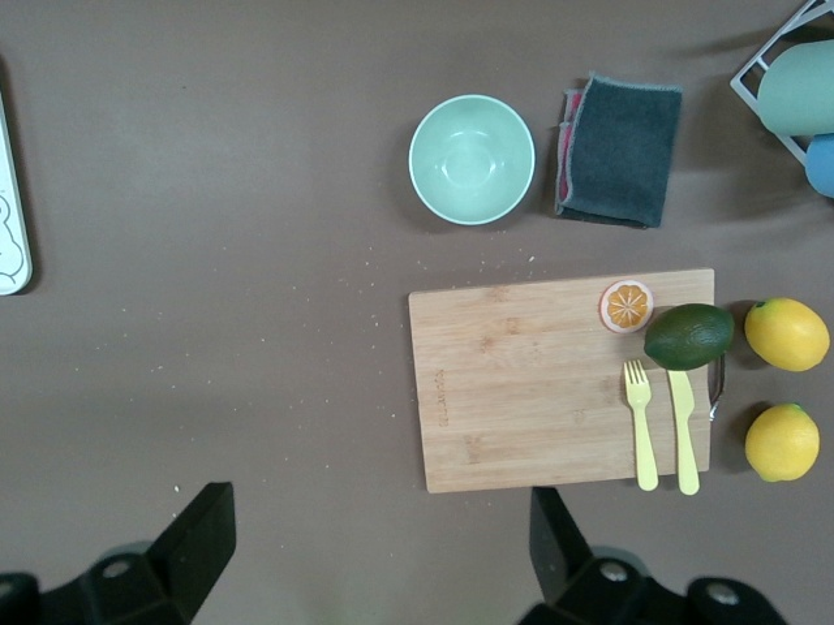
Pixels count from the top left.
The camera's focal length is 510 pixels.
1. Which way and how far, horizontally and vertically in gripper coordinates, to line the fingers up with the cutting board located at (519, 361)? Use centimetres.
Right: 12.4 cm, down: 3.7 cm.
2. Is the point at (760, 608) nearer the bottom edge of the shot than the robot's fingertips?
Yes.
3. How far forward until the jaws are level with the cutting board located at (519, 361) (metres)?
0.391 m.
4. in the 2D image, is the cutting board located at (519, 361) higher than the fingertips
Yes.
